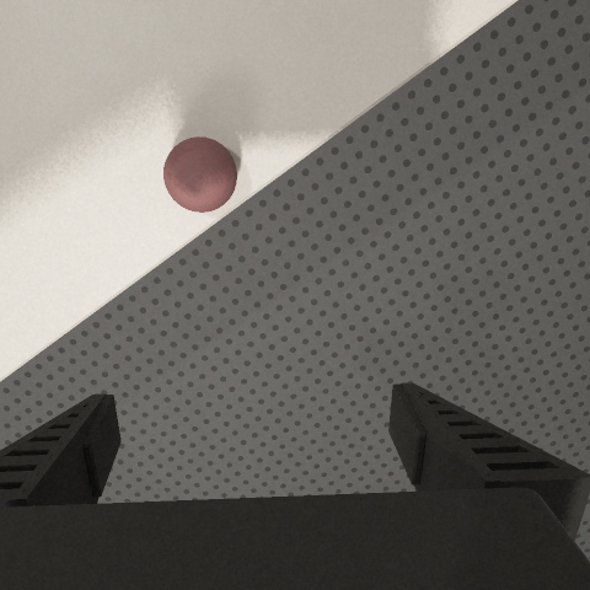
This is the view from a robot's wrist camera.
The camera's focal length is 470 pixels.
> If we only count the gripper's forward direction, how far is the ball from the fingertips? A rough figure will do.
It's 13 cm.
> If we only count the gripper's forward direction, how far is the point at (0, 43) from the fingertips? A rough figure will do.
It's 17 cm.
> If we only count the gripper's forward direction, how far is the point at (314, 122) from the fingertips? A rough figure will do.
It's 17 cm.
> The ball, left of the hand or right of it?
Easy: left.
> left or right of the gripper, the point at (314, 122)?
That's right.
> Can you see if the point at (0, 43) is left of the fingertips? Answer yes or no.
Yes
